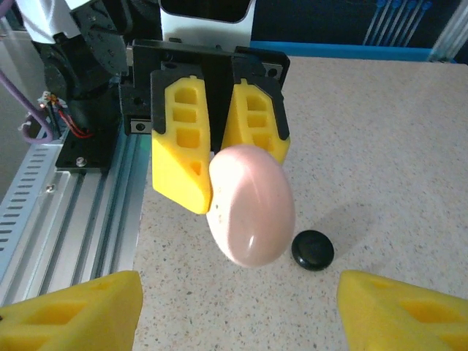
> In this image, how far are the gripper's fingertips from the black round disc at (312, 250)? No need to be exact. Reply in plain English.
From the fingertips, the distance to the black round disc at (312, 250) comes to 0.25 m.
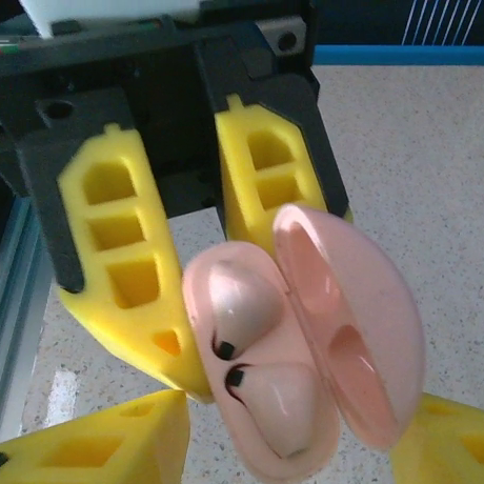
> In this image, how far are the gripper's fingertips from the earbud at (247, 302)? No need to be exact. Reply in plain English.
From the fingertips, the distance to the earbud at (247, 302) comes to 0.03 m.
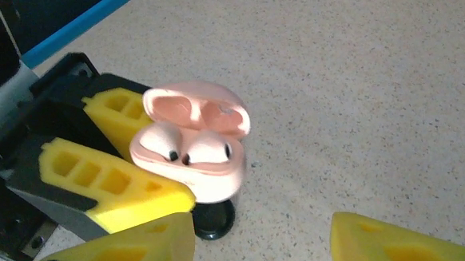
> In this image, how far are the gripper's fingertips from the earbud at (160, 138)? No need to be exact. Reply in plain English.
From the fingertips, the distance to the earbud at (160, 138) comes to 0.06 m.
